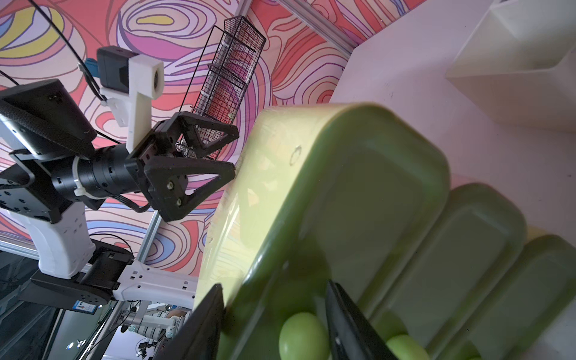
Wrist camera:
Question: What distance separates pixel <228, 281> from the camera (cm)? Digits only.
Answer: 10.8

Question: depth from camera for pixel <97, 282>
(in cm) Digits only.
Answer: 39.3

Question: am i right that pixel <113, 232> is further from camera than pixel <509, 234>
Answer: yep

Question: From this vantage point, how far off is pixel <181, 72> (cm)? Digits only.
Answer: 61.8

